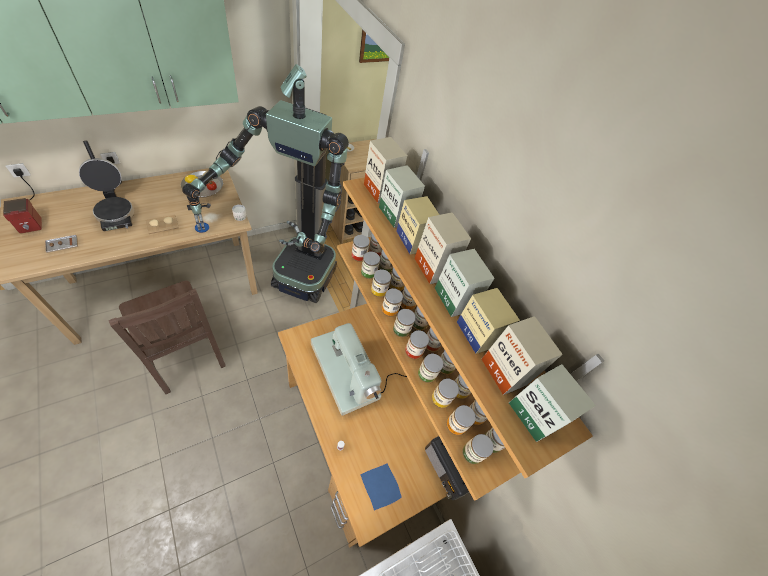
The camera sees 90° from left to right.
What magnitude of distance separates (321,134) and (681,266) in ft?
5.79

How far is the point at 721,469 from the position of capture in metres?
0.81

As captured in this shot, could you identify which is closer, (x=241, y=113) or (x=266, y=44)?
(x=266, y=44)

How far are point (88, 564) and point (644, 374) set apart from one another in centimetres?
271.6

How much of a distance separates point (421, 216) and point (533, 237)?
36.5 cm

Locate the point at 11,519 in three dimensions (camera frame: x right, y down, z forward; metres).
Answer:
(-1.997, 1.241, 2.066)

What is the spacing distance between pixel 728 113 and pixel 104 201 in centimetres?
289.8

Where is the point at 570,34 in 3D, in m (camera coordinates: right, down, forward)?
(0.403, -0.547, 0.832)

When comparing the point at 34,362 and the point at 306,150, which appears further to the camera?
the point at 34,362

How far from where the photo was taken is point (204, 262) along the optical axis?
10.639ft

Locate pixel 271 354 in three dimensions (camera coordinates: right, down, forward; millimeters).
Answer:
(-833, 492, 2852)

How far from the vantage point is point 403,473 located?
1799mm

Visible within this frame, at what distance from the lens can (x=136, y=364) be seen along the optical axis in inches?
104.48

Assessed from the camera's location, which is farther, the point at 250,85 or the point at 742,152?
the point at 250,85

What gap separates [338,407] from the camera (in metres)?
1.91

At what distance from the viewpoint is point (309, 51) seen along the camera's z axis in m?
2.31

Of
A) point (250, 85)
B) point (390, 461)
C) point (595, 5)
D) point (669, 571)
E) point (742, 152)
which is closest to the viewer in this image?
point (742, 152)

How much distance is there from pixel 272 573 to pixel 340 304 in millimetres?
1817

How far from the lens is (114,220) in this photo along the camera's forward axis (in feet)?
7.62

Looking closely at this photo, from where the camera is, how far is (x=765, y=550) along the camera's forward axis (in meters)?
0.77

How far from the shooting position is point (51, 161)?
231.8 centimetres

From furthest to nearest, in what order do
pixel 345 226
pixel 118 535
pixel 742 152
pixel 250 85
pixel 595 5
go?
pixel 345 226 > pixel 250 85 > pixel 118 535 > pixel 595 5 > pixel 742 152

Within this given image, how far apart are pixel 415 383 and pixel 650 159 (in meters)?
1.04
